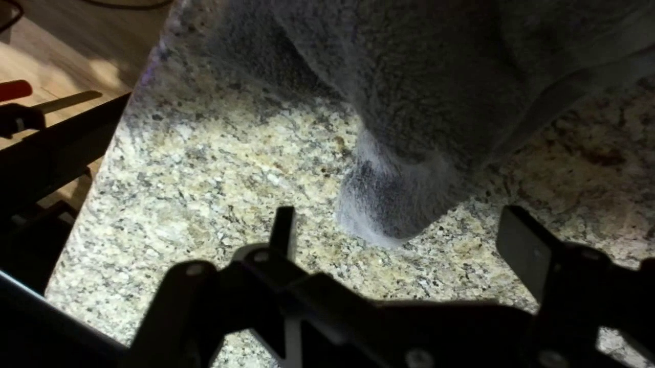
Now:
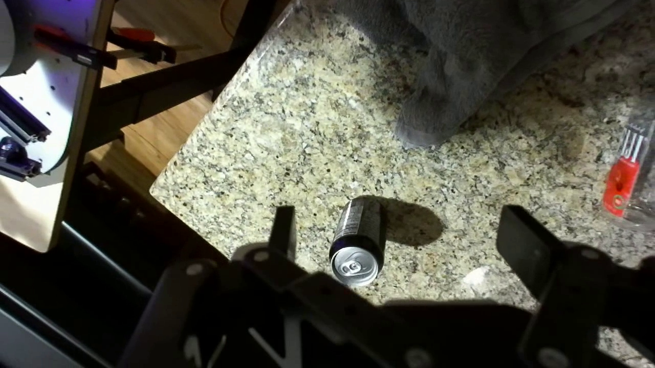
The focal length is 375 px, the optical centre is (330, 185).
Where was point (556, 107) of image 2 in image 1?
[579, 166]
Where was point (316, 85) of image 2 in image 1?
[217, 158]
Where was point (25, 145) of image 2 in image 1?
out of view
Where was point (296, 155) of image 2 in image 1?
[212, 248]
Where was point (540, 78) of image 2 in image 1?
[550, 126]
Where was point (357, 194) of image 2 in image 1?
hidden
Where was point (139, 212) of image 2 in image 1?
hidden
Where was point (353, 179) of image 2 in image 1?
hidden
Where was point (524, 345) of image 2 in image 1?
on the gripper
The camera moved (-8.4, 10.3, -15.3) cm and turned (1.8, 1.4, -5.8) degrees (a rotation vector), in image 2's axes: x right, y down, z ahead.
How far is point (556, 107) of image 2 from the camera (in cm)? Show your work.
In image 1: (579, 166)
Lens distortion: small
Without the rotation = (579, 166) rotated by (-1.8, -1.4, 5.8) degrees = (566, 202)
Parallax in y = 202 - 107 = 95 px
Pixels from centre = 202 - 185 = 17 px
Depth = (focal length × move down - pixels from centre × move ahead) / parallax = (375 × 10.3 - 17 × (-15.3)) / 95 = (3862.5 - (-260.1)) / 95 = 4122.6 / 95 = 43.4 cm
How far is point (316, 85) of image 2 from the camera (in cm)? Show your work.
In image 1: (217, 158)
Lens distortion: small
Without the rotation = (217, 158) rotated by (-1.8, -1.4, 5.8) degrees = (210, 158)
Parallax in x = 210 - 316 = -106 px
Pixels from centre = 210 - 330 = -120 px
Depth = (focal length × move right - pixels from centre × move ahead) / parallax = (375 × (-8.4) - (-120) × (-15.3)) / (-106) = (-3150 - 1836) / (-106) = -4986 / (-106) = 47.0 cm
